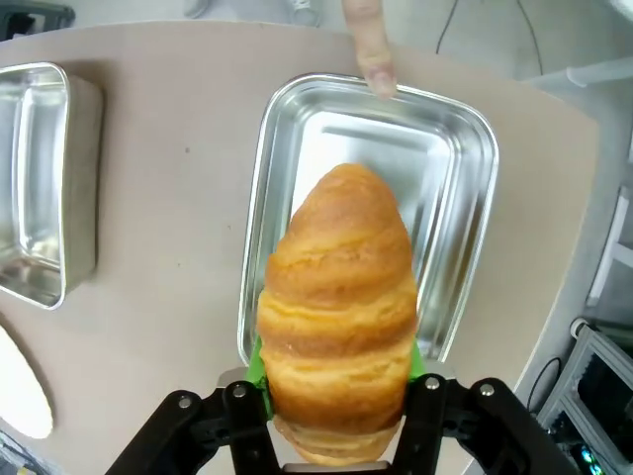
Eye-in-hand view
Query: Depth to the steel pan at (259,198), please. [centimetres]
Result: The steel pan at (259,198) sits about 19 cm away.
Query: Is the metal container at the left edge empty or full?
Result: It looks empty
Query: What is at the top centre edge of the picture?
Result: It is a person's finger pointing downward.
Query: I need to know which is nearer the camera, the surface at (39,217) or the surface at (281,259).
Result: The surface at (281,259) is the nearer one.
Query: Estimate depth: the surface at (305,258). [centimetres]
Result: I'd estimate 10 cm.
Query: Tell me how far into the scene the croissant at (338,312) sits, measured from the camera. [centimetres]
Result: Its depth is about 10 cm.
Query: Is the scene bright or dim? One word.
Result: Bright
